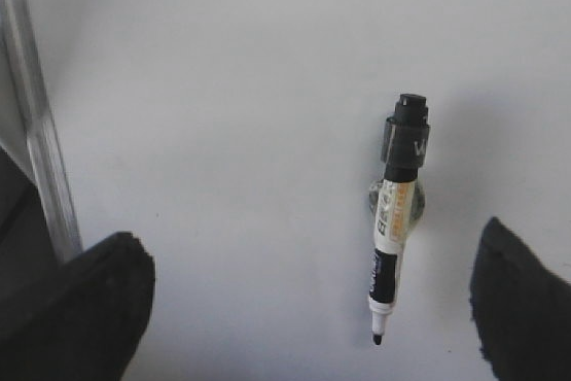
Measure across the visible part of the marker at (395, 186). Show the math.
True size: about 12.0 cm
Edges: (372, 313), (413, 94)
Size in pixels = sqrt((413 - 372)^2 + (313 - 94)^2) = 223 px
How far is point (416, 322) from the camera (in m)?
0.297
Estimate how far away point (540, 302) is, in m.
0.082
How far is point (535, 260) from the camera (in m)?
0.091
